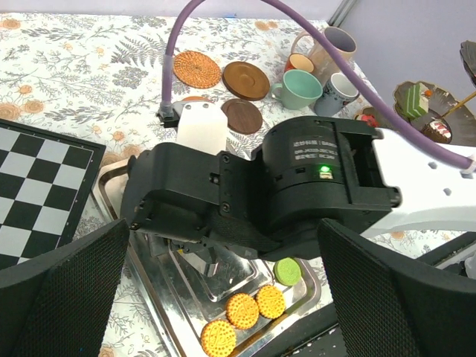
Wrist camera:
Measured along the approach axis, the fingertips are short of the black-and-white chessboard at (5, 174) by 0.208m.
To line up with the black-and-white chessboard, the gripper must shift left.
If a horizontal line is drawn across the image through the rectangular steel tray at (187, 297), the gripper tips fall above it.
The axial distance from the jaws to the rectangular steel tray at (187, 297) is 0.085m.
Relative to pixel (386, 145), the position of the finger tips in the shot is lower.
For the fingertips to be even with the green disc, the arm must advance 0.140m.
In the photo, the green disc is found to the right of the gripper.
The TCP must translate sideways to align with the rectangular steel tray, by 0.058m to the left.
